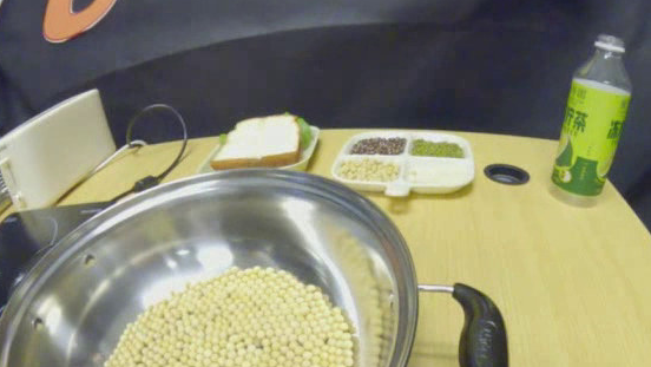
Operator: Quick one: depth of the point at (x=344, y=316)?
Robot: about 224 millimeters
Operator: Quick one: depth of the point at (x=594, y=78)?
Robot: about 296 millimeters
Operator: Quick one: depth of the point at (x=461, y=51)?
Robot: about 639 millimeters
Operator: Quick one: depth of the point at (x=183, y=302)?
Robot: about 264 millimeters
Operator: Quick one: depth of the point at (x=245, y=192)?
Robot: about 303 millimeters
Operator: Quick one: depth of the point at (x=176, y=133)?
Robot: about 786 millimeters
